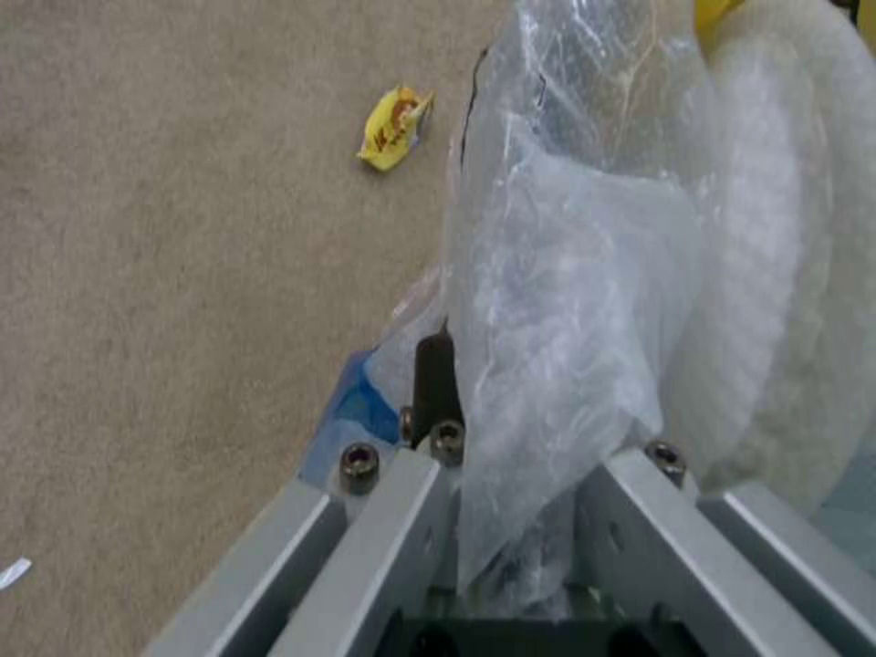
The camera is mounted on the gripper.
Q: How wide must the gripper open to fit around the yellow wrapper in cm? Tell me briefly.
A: Close to 6 cm.
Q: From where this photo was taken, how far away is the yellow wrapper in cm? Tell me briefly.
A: Around 48 cm.
